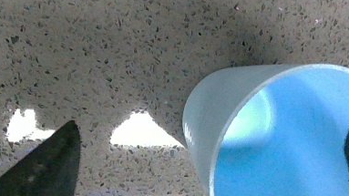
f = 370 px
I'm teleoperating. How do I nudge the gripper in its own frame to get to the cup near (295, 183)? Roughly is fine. I'd say 4cm right, 6cm down and 4cm forward.
